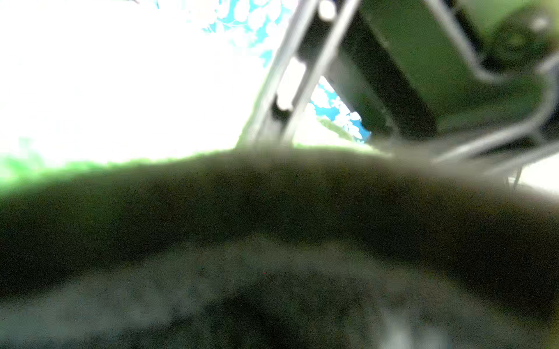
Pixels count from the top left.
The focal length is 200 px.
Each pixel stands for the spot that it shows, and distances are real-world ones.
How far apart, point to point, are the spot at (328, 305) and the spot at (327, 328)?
6 millimeters
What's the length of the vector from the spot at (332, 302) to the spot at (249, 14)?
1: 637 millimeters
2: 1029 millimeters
1: 637 millimeters
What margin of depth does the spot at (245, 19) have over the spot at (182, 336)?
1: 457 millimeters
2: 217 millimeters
1: 457 millimeters
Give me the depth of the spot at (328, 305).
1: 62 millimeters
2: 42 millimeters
1: 62 millimeters
